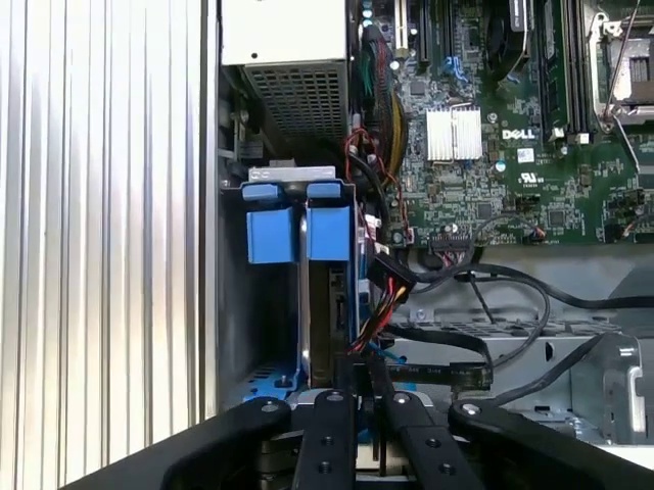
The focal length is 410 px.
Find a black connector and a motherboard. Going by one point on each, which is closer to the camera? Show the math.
Black connector: at (384, 267), depth ≈ 19.6 cm
Motherboard: at (575, 176), depth ≈ 33.2 cm
Comparison: 19.6 < 33.2
Closer to the camera: black connector
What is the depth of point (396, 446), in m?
0.091
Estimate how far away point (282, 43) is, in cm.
19.9
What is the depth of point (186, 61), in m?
0.374
